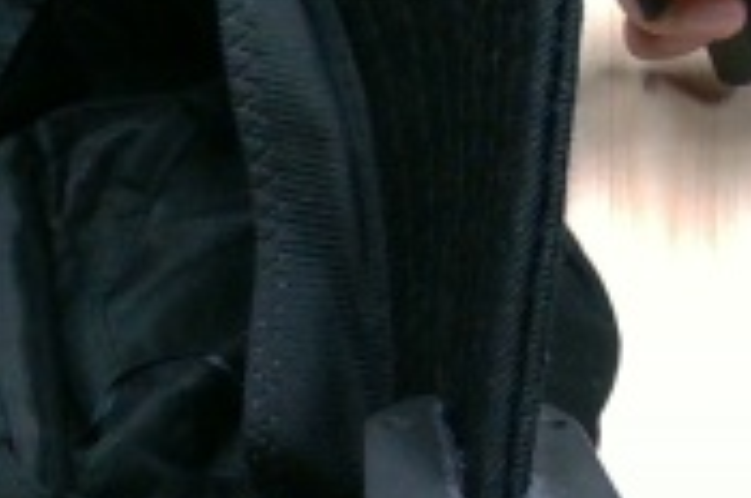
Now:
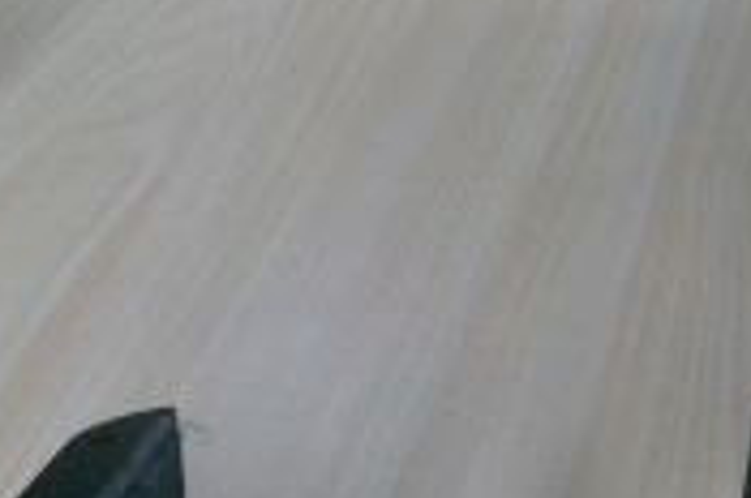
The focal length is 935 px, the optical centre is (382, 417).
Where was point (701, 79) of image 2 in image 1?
hidden
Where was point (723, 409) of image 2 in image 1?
out of view
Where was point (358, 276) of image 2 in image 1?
out of view
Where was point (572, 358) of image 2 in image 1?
out of view
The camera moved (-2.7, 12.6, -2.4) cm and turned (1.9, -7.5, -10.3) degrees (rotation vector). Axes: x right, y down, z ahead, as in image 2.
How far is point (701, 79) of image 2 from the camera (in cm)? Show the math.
In image 1: hidden, so can't triangulate
Estimated depth ≈ 24.9 cm
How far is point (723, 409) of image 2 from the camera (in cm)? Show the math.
In image 1: out of view, so can't triangulate
Estimated depth ≈ 18.6 cm
